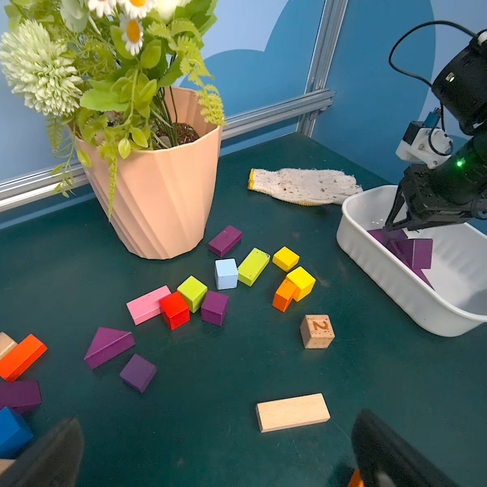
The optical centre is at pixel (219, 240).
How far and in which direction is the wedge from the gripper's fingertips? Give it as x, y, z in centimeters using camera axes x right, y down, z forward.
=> [-12.4, 3.7, 21.9]
